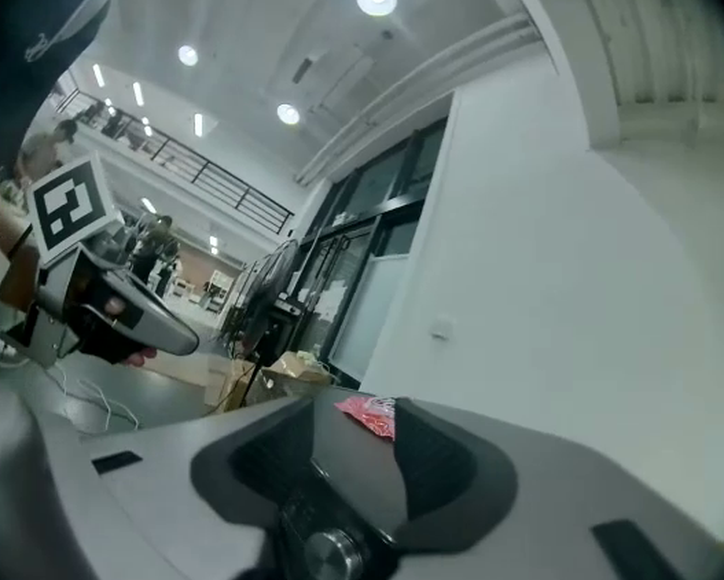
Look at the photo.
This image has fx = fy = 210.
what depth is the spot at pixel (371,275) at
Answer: Roughly 2.201 m from the viewpoint.
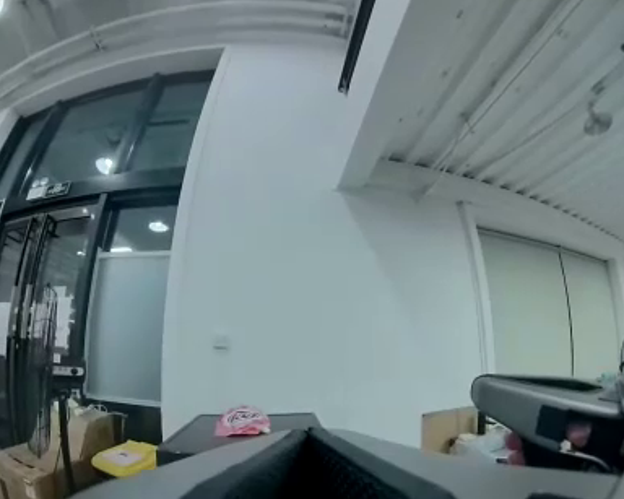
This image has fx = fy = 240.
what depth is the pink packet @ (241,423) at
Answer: Roughly 0.770 m from the viewpoint.
